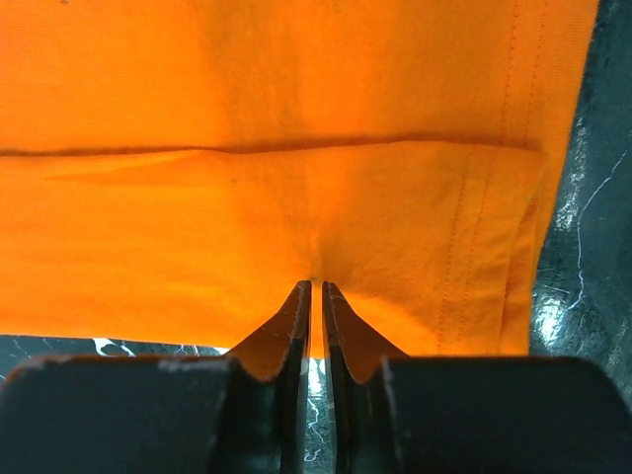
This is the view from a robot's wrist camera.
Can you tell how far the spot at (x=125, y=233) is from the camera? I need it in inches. 6.6 inches
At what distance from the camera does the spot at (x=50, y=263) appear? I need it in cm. 17.6 centimetres
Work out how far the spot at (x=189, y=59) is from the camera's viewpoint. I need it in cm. 12.9 centimetres
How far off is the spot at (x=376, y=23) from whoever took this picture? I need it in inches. 4.2 inches
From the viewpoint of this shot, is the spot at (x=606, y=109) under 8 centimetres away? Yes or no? no
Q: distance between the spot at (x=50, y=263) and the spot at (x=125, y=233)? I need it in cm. 4.3 centimetres
